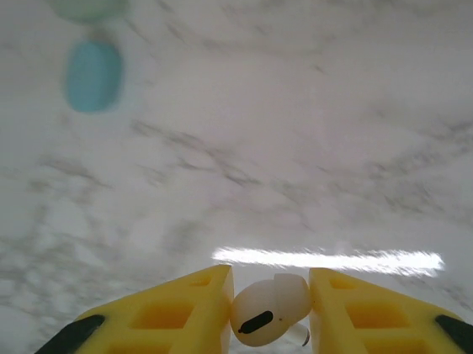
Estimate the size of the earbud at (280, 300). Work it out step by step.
Real size ≈ 2.2 cm
Edge pixels: (233, 330), (307, 285)
Size in pixels = √((307 − 233)² + (330 − 285)²) = 87 px
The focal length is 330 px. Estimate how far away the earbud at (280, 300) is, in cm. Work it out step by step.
Depth = focal length × real size ÷ size in pixels = 330 × 2.2 ÷ 87 = 8.3 cm
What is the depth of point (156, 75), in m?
0.273
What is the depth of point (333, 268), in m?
0.246
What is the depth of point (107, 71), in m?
0.265
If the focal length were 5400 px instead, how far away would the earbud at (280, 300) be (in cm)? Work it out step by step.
Depth = focal length × real size ÷ size in pixels = 5400 × 2.2 ÷ 87 = 136.6 cm
